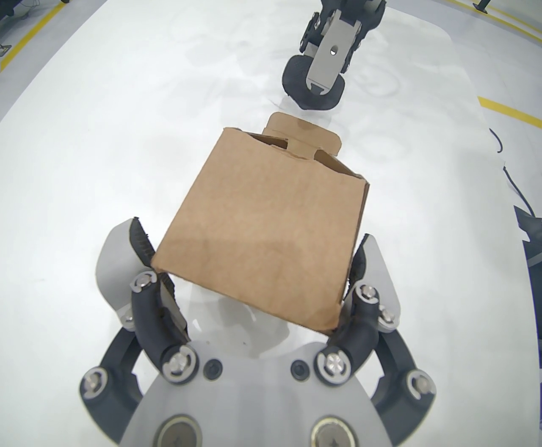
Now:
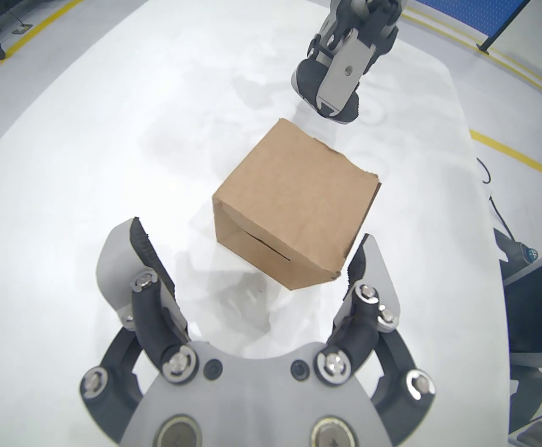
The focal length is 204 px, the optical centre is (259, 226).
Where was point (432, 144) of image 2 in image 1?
[439, 124]
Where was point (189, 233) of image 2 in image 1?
hidden
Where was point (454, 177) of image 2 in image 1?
[468, 162]
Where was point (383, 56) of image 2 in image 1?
[375, 29]
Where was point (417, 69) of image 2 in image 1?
[415, 36]
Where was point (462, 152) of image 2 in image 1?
[475, 130]
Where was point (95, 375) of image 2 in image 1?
on the gripper
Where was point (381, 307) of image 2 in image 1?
on the gripper
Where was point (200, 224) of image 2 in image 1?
hidden
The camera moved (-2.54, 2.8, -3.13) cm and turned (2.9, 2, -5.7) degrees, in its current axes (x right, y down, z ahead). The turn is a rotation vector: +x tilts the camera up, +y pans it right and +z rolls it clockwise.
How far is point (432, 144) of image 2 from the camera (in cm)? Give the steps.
Same point in image 1: (439, 124)
Lens distortion: too large to triangulate
Estimated depth: about 28.9 cm
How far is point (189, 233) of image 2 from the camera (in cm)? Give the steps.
Same point in image 1: hidden, so can't triangulate
Estimated depth: about 18.1 cm
